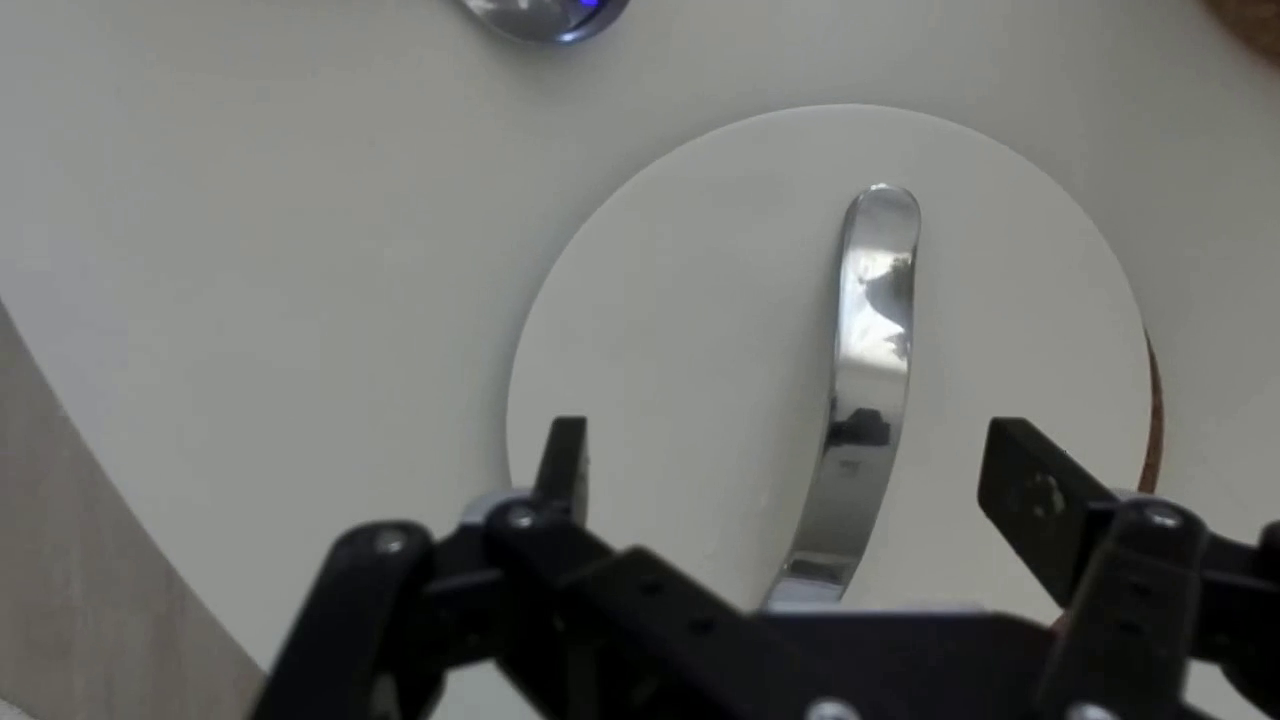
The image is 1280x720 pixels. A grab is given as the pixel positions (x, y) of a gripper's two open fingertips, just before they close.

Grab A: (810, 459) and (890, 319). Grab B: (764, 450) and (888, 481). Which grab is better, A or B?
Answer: B

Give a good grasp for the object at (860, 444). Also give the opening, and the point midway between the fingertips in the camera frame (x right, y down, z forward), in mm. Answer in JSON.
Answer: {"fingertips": [[773, 400], [910, 423]], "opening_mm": 44, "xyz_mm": [62, 16, 230]}

